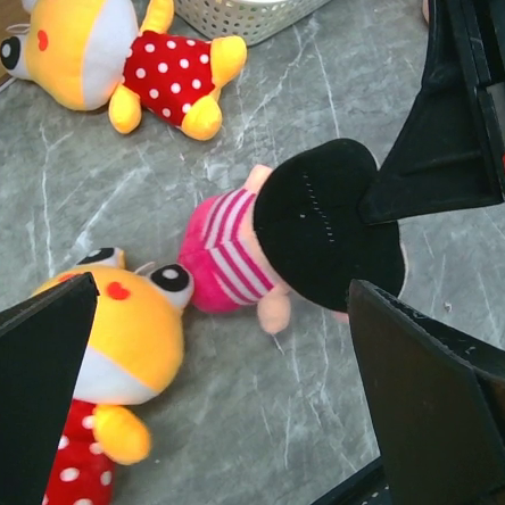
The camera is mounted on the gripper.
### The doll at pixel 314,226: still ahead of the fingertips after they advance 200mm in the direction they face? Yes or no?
no

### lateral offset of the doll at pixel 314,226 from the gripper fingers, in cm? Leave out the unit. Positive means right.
5.0

